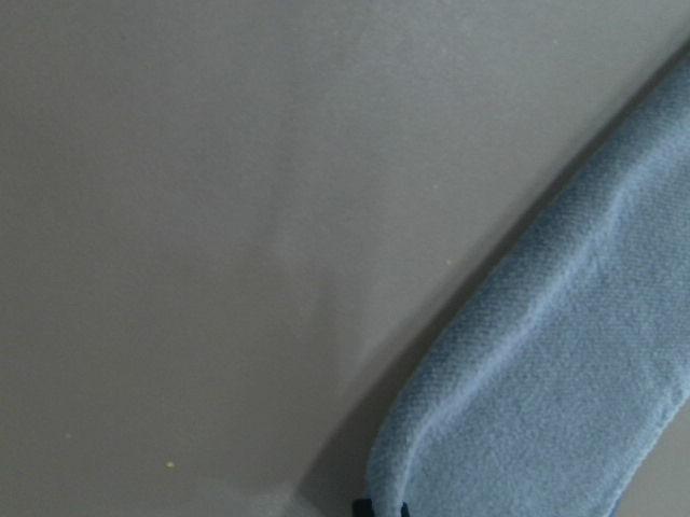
Compute the depth of point (587, 86) in camera coordinates. [mm] A rough figure will do. Answer in a sentence. Answer: Measured from the camera, point (587, 86) is 169 mm away.
Which object, point (37, 289) or point (276, 381), has more distance to the camera? Answer in a sentence. Answer: Of point (37, 289) and point (276, 381), the camera is farther from point (276, 381).
What distance separates point (37, 289) from point (598, 334)? [mm] A rough figure will do. Answer in a sentence. Answer: Point (598, 334) lies at a distance from point (37, 289) of about 185 mm.
distance from point (276, 381) to point (440, 142)? [mm] A rough figure will do. Answer in a sentence. Answer: A straight line from point (276, 381) to point (440, 142) would be 85 mm long.
Could you estimate how far point (364, 416) is from the camera? [mm] A rough figure will do. Answer in a sentence. Answer: From the viewpoint of this photo, point (364, 416) is 157 mm away.
What distance separates point (598, 334) from the camera? [mm] A rough figure will do. Answer in a sentence. Answer: Along the camera's viewing axis, point (598, 334) is 190 mm out.
If I'm looking through this camera, how far away is point (440, 142)? [mm] A rough figure will do. Answer in a sentence. Answer: From the look of it, point (440, 142) is 150 mm from the camera.
How far are point (485, 493) and point (587, 86) from each other? [mm] A rough figure will do. Answer in a sentence. Answer: Going straight from point (485, 493) to point (587, 86) covers 146 mm.
